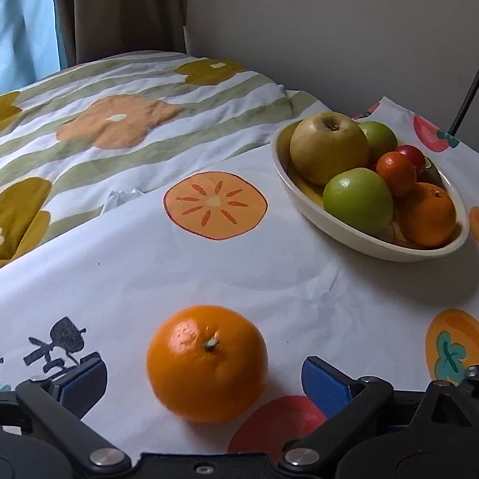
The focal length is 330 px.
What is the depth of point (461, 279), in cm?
23.3
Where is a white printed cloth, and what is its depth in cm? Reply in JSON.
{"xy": [131, 272], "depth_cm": 22.9}
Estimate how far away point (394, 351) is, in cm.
19.7
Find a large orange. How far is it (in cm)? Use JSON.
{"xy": [207, 364], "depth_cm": 14.4}
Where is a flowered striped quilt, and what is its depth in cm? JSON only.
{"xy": [11, 179], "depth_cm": 57.4}
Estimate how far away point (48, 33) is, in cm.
96.0
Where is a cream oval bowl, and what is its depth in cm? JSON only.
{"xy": [344, 230], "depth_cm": 21.3}
